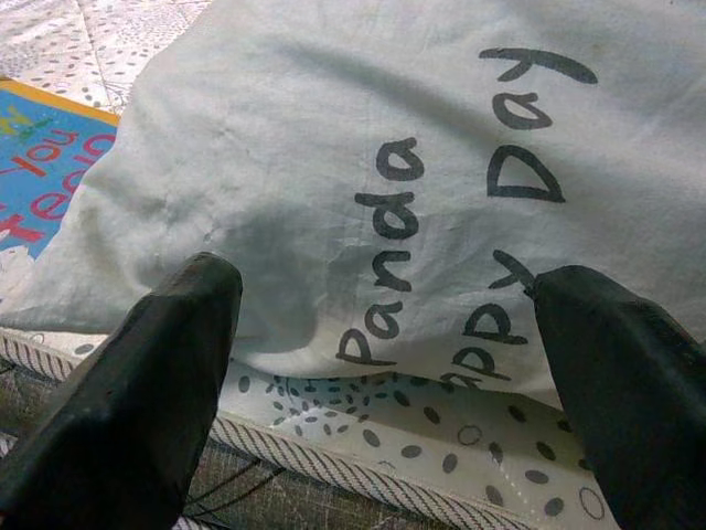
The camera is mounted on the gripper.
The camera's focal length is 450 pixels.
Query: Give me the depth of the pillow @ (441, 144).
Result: The pillow @ (441, 144) sits 0.129 m from the camera.
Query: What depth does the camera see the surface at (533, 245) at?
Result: The depth of the surface at (533, 245) is 0.126 m.
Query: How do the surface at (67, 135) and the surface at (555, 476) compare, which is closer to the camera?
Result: Between the surface at (67, 135) and the surface at (555, 476), the one that comes first in depth is the surface at (555, 476).
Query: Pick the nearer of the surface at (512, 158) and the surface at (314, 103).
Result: Of the surface at (314, 103) and the surface at (512, 158), the one nearer the lens is the surface at (512, 158).
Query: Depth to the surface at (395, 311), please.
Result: The range from the camera to the surface at (395, 311) is 0.149 m.
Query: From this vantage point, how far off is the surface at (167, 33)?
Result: By my estimate, the surface at (167, 33) is 0.467 m from the camera.
